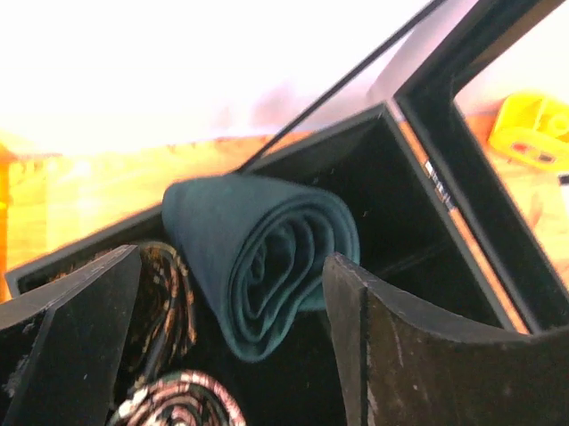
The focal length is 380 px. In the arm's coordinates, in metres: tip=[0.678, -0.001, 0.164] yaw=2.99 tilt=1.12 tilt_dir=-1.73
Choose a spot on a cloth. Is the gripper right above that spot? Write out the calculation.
Cloth: pixel (257, 227)
Where the gripper would land: (231, 263)
Gap right in the picture ≈ 0.012 m
Gap up in the picture ≈ 0.016 m
Picture right, in the arm's axes = (cos(yaw), sin(yaw)) = (cos(2.99), sin(2.99)) = (-0.989, 0.151)
Picture up, in the arm's axes = (-sin(yaw), cos(yaw)) = (-0.151, -0.989)
Move = gap right * picture right + gap up * picture up = 0.012 * (-0.989, 0.151) + 0.016 * (-0.151, -0.989) = (-0.014, -0.014) m
New position = tip + move = (0.678, -0.001) + (-0.014, -0.014) = (0.664, -0.015) m
Distance to move = sqrt((-0.014)^2 + (-0.014)^2) = 0.01980 m
Lined up (within 0.02 m)? 0.01980 < 0.02, so yes
